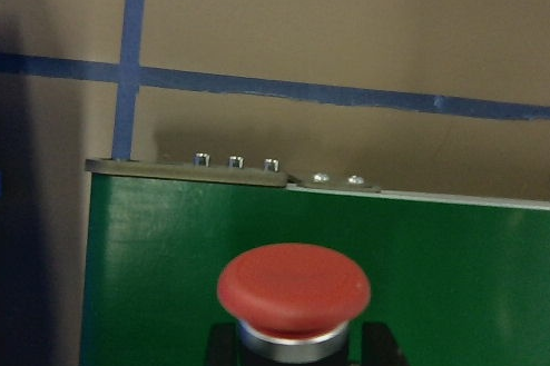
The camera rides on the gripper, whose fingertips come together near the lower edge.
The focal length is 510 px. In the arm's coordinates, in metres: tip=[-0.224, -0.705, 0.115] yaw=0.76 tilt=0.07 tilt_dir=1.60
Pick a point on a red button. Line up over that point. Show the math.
Red button: pixel (293, 290)
Going straight down, the gripper lands at: (297, 354)
Gap right in the picture ≈ -0.003 m
Gap up in the picture ≈ 0.025 m
Picture right, in the arm's axes = (cos(yaw), sin(yaw)) = (cos(0.76), sin(0.76)) = (0.725, 0.689)
Picture up, in the arm's axes = (-sin(yaw), cos(yaw)) = (-0.689, 0.725)
Move = gap right × picture right + gap up × picture up = -0.003 × (0.725, 0.689) + 0.025 × (-0.689, 0.725) = (-0.019, 0.016) m
New position = tip + move = (-0.224, -0.705) + (-0.019, 0.016) = (-0.243, -0.689) m
Length of the move = √((-0.019)² + 0.016²) = 0.025 m
Already lined up (within 0.02 m)? 0.025 ≥ 0.02, so no
